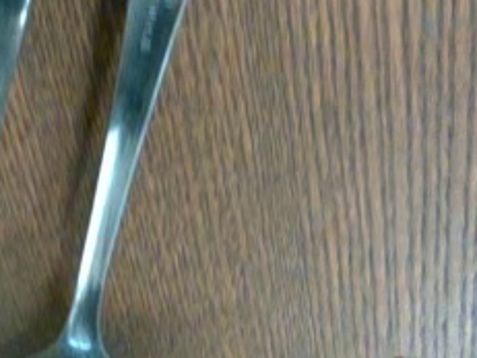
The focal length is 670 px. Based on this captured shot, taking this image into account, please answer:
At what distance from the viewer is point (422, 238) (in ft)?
0.49

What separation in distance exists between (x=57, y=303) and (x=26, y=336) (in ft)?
0.04

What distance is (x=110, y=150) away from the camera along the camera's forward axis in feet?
0.42

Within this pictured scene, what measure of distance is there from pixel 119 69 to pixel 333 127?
0.04 meters

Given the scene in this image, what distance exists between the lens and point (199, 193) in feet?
0.45

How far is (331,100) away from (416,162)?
22 mm

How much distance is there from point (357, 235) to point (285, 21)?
0.05 metres

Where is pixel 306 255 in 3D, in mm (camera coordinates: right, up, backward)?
(13, -16, -147)

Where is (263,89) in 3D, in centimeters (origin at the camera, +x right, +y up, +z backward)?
(0.4, 1.7, -12.9)

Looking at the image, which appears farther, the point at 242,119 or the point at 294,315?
the point at 294,315

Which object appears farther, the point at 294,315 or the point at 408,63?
the point at 294,315

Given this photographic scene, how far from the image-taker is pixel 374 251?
0.15 metres

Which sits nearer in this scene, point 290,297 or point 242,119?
point 242,119

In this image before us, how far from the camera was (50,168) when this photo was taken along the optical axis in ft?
0.43

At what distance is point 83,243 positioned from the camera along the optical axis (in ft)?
0.46

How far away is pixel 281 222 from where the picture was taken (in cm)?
14.2

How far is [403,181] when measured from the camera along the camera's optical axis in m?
0.14
